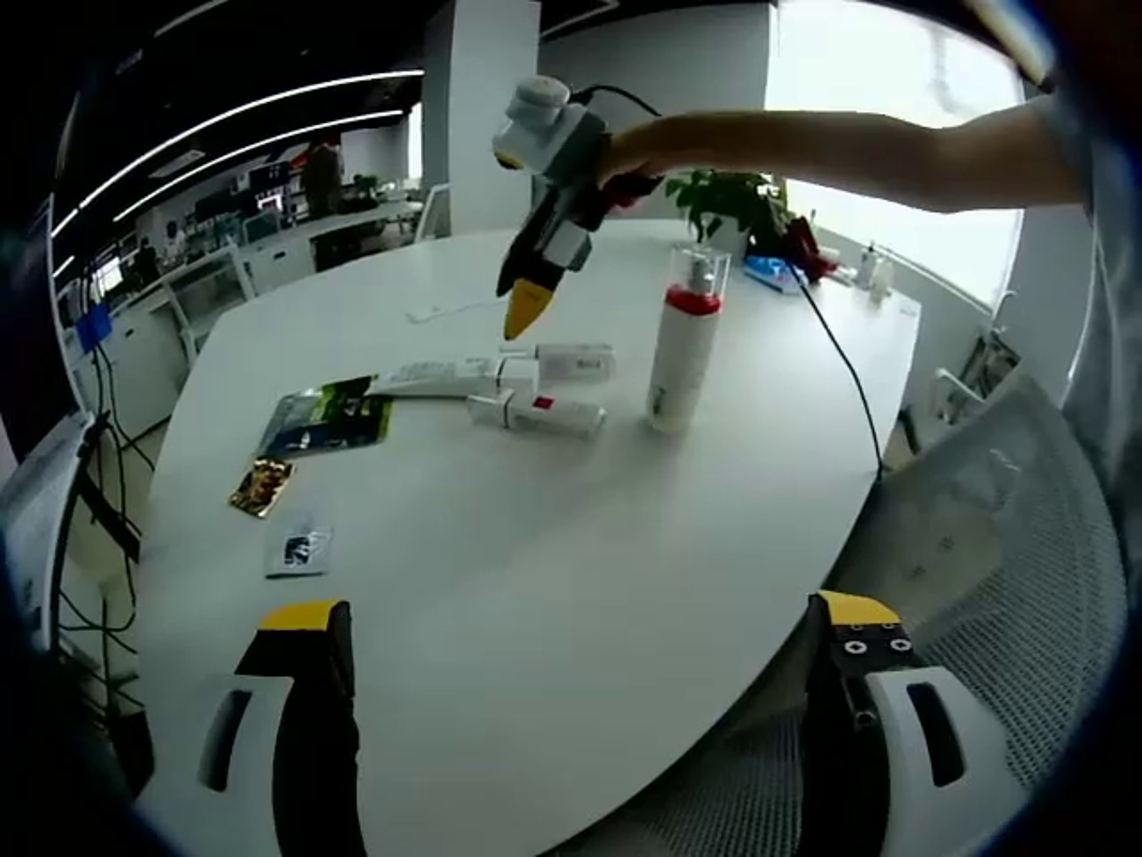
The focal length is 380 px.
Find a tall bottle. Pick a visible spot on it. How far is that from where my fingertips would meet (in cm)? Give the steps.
Where the fingertips would meet: pixel (571, 575), depth ≈ 12.4 cm
Tall bottle: pixel (691, 311), depth ≈ 26.6 cm
Ahead = object depth − fingertip depth = 26.6 − 12.4 = 14.2 cm
Right of the fingertips ≈ 8.7 cm
Down from the fingertips ≈ -13.9 cm
Total distance = √(ahead² + right² + down²) = √(14.2² + 8.7² + (-13.9)²) = 21.7 cm
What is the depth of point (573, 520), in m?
0.264
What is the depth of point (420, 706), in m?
0.154
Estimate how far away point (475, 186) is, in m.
2.340
